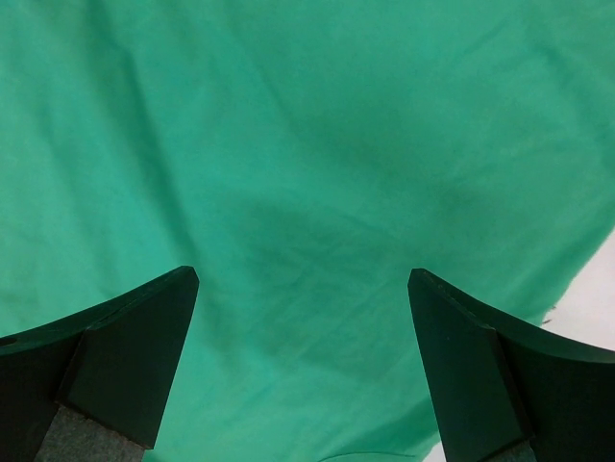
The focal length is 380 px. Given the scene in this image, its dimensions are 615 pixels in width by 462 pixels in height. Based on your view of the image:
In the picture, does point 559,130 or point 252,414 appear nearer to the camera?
point 559,130

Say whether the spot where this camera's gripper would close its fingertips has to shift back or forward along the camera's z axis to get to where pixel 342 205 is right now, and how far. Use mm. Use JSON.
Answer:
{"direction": "forward", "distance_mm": 55}

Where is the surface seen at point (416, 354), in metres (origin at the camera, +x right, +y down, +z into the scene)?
(0.062, 0.078, 0.231)

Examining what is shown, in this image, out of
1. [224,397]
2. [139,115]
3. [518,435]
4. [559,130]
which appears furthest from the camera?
[224,397]

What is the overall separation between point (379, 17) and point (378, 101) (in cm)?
3.9

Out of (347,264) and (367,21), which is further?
(347,264)

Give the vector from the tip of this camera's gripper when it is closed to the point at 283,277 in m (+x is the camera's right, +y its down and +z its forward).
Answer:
(-0.012, 0.008, 0.062)

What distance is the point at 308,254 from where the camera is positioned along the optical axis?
209 millimetres

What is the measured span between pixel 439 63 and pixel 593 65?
8.5cm

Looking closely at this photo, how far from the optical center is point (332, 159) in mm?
197

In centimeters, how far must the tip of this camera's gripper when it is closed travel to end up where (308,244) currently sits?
5.9

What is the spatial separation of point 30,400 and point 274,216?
0.144 m

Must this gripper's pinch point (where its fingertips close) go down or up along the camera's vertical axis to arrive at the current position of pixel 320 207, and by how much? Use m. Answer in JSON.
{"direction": "up", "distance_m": 0.030}

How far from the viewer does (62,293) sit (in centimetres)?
20.0

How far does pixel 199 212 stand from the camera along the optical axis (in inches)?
7.77

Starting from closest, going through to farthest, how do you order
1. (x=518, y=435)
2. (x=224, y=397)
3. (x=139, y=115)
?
1. (x=518, y=435)
2. (x=139, y=115)
3. (x=224, y=397)

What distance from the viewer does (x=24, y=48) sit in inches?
6.74

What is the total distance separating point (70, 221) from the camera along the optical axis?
19.2 cm

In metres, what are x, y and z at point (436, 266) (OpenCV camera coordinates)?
(0.070, 0.022, 0.218)

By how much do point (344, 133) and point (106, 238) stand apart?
5.34 inches

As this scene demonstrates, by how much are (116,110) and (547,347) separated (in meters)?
0.196

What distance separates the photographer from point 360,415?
9.36 inches

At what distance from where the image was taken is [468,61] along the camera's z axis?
0.631 feet

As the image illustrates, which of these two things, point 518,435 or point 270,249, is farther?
point 270,249

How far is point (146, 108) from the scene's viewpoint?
18.2 cm

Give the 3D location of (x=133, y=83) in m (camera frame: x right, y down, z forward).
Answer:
(-0.088, -0.069, 0.179)

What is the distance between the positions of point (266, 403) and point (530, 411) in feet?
0.630
